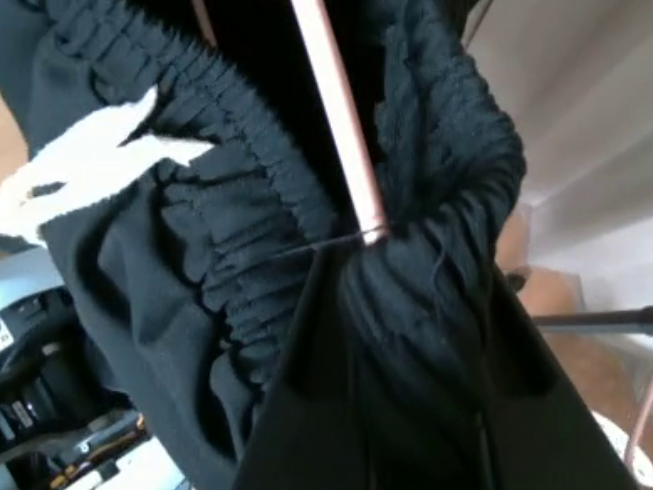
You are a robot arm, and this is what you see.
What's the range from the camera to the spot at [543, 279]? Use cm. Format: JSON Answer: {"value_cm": 121.1}
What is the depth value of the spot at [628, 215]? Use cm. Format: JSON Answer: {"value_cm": 95.2}
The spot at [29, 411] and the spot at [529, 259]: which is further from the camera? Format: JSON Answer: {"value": "spot at [529, 259]"}
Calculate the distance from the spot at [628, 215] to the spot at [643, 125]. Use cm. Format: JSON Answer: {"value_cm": 18.3}
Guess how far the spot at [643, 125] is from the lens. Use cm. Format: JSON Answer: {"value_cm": 84.2}
